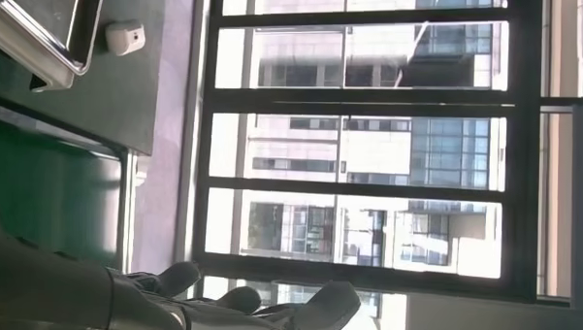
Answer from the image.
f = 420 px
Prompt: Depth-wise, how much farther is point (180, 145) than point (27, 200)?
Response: Approximately 2.16 m

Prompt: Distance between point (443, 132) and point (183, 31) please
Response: Approximately 1.74 m

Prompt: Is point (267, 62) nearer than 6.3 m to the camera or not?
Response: Yes

